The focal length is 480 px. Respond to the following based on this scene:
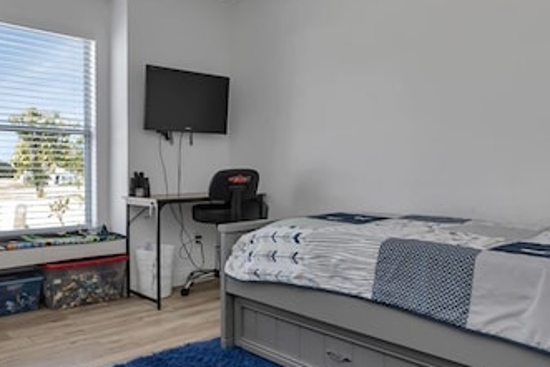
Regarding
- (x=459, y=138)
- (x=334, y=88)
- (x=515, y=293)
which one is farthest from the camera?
(x=334, y=88)

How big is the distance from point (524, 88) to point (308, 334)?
1.78m

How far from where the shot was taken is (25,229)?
3.65 metres

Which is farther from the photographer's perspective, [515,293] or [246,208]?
[246,208]

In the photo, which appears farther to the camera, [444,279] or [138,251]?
[138,251]

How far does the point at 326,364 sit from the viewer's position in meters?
2.32

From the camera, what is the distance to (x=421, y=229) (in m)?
2.41

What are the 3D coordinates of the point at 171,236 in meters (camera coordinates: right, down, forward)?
(-0.93, 0.47, 4.24)

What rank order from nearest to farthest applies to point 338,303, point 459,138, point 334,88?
point 338,303, point 459,138, point 334,88

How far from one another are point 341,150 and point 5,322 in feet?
8.66

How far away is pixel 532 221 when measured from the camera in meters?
2.71

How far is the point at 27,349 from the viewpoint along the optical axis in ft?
8.74

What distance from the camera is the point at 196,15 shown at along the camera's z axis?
434cm

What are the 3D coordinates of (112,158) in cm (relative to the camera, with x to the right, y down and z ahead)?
(-141, -21, 408)

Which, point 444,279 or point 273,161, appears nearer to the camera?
point 444,279

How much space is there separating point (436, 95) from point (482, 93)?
290 millimetres

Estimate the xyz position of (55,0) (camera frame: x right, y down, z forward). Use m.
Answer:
(-1.76, -1.46, 3.77)

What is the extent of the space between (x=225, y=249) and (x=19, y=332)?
1.45 metres

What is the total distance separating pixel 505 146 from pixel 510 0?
0.81 m

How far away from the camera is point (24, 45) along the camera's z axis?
362 cm

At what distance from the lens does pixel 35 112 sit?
12.1 ft

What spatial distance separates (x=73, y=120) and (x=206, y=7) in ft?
5.22

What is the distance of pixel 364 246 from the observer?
7.09 feet
